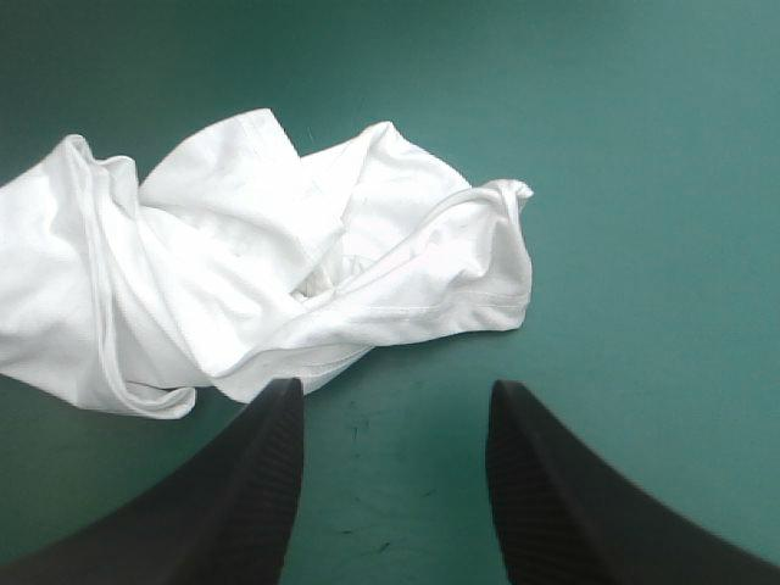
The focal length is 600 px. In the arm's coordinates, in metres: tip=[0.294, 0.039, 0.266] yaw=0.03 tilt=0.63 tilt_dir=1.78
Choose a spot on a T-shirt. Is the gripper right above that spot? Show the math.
T-shirt: pixel (245, 280)
Going straight down, the gripper lands at: (436, 424)
Offset right in the image ≈ -0.086 m
Offset up in the image ≈ 0.063 m
Image right, in the arm's axes = (cos(yaw), sin(yaw)) = (cos(0.03), sin(0.03)) = (1.000, 0.030)
Image up, in the arm's axes = (-sin(yaw), cos(yaw)) = (-0.030, 1.000)
Move = offset right × image right + offset up × image up = -0.086 × (1.000, 0.030) + 0.063 × (-0.030, 1.000) = (-0.088, 0.060) m
New position = tip + move = (0.294, 0.039) + (-0.088, 0.060) = (0.206, 0.099) m
Distance to move = √((-0.088)² + 0.060²) = 0.107 m
Lined up (within 0.02 m)? 0.107 ≥ 0.02, so no
